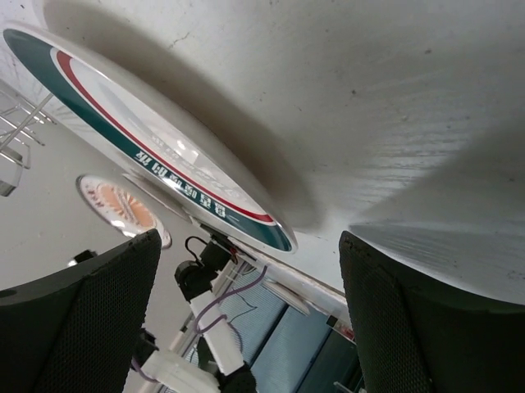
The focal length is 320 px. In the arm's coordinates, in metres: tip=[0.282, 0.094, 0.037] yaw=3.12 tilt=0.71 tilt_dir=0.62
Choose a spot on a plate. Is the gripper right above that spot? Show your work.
Plate: at (146, 126)
Spot straight below the gripper: (284, 188)
Error right in the image ≈ -0.105 m
Error up in the image ≈ -0.042 m, after correcting for the viewing angle (in raw pixels, the point is above the landing spot)
Image right, in the arm's axes = (cos(yaw), sin(yaw)) = (cos(3.12), sin(3.12)) = (-1.000, 0.022)
Image up, in the arm's axes = (-sin(yaw), cos(yaw)) = (-0.022, -1.000)
Move = error right * image right + error up * image up = -0.105 * (-1.000, 0.022) + (-0.042) * (-0.022, -1.000) = (0.106, 0.040) m
Goal = tip + move = (0.282, 0.094) + (0.106, 0.040) = (0.388, 0.134) m
Length of the move = sqrt(0.106^2 + 0.040^2) = 0.113 m
Lined up (within 0.02 m)? 0.113 >= 0.02, so no
